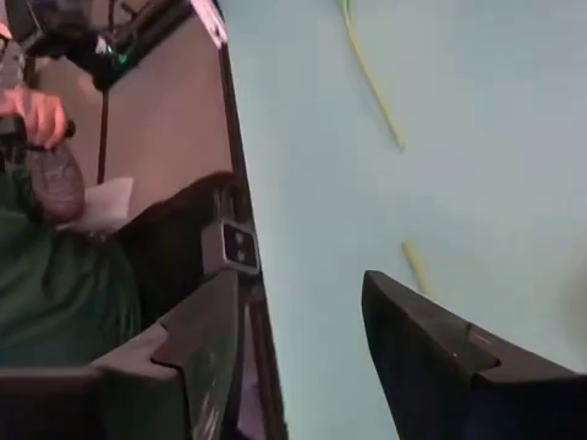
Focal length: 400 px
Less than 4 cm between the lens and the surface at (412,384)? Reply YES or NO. NO
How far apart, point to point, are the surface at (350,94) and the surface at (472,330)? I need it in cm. Around 33.1 cm.
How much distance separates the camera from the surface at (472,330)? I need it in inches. The camera is 2.9 in from the surface at (472,330).
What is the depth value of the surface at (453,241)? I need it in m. 0.287 m or so.
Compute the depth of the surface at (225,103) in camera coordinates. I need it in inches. 18.5 in, roughly.
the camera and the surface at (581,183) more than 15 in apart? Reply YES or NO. NO
